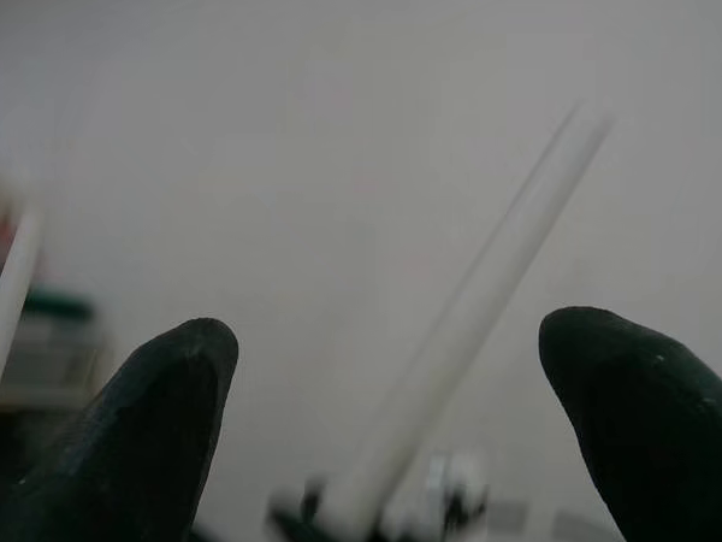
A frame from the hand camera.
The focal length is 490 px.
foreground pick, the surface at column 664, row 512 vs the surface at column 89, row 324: the surface at column 664, row 512
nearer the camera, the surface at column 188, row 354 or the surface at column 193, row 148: the surface at column 188, row 354
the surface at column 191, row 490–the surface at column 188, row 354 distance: 22 millimeters
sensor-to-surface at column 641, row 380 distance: 72 millimeters
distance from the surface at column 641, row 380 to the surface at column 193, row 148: 877 millimeters
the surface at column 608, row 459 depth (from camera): 79 millimeters
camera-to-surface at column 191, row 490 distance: 77 millimeters
